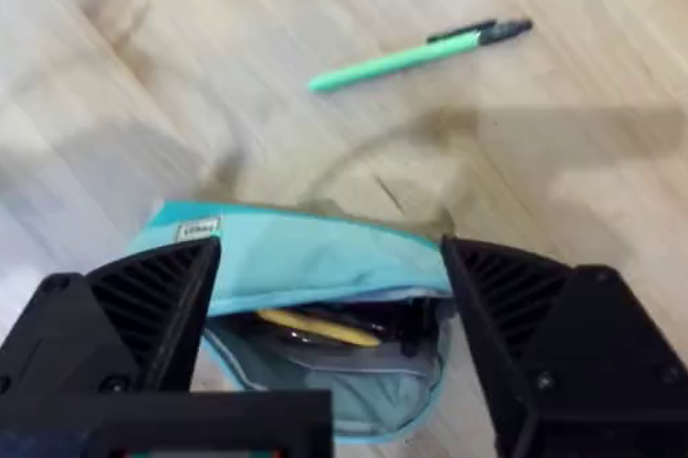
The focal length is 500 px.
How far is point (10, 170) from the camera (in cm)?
40.1
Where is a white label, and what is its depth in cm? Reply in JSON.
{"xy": [205, 226], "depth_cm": 33.1}
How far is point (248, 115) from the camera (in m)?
0.356
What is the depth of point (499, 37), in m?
0.311
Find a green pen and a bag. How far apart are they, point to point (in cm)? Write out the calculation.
Green pen: pixel (490, 31), depth ~ 31.0 cm
Bag: pixel (301, 259), depth ~ 29.4 cm
Offset across the image ~ 18.4 cm
Depth offset = 31.0 - 29.4 = 1.6 cm
Distance = sqrt(offset across the image**2 + depth offset**2) = sqrt(18.4**2 + 1.6**2) = 18.5 cm
